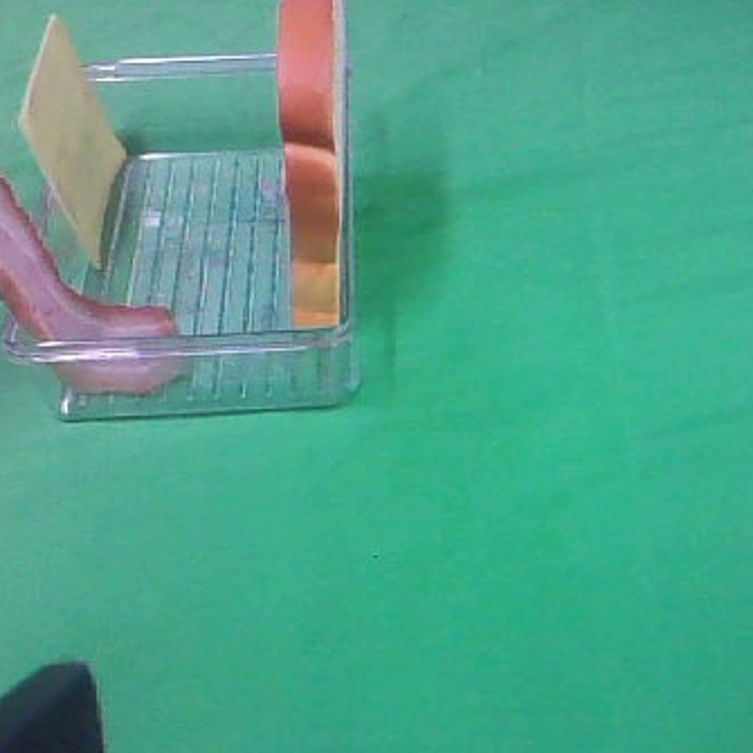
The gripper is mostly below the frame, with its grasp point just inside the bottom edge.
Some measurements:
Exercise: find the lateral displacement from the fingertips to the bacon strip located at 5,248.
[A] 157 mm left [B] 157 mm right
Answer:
A
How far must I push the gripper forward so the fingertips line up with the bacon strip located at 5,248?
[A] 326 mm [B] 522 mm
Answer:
A
